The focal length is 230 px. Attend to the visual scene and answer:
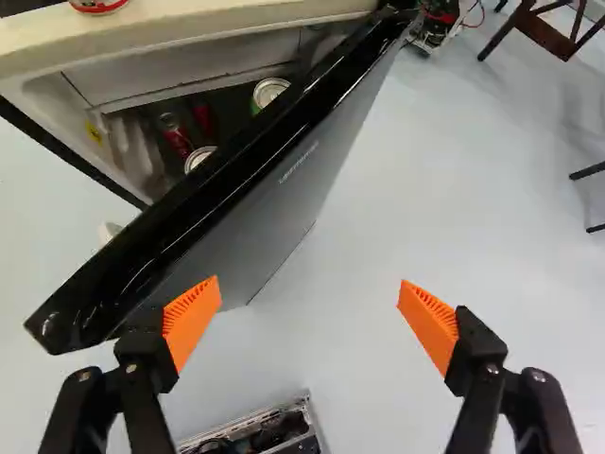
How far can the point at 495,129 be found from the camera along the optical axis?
135.1 cm

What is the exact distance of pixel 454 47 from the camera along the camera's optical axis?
1.491 m

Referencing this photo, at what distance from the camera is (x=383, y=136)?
4.000 feet

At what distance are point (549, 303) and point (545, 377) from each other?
1.497 meters

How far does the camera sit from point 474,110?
1.366 m

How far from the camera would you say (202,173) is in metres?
0.176

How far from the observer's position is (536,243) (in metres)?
1.181

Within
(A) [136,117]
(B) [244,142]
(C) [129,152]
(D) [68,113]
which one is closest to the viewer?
(B) [244,142]

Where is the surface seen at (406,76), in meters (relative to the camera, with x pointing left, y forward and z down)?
(-0.573, 1.362, -0.970)

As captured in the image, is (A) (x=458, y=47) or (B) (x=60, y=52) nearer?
(B) (x=60, y=52)

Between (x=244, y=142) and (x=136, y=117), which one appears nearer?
(x=244, y=142)

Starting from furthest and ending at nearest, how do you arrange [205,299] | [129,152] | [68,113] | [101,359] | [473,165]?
1. [473,165]
2. [101,359]
3. [129,152]
4. [68,113]
5. [205,299]

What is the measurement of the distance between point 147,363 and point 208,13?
11.74 inches

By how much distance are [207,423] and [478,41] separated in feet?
8.659

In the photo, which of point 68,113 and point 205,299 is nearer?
point 205,299

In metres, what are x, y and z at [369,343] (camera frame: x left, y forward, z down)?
(-0.232, 0.910, 0.432)

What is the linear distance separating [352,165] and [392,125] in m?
0.373

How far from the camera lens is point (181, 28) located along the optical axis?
216 mm

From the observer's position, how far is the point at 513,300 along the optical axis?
3.523ft

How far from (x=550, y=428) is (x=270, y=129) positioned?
0.770 ft

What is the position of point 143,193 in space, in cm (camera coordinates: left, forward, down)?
(32.2, 43.2, -8.2)

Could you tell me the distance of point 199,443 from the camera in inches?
26.87

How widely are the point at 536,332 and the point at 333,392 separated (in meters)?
1.011
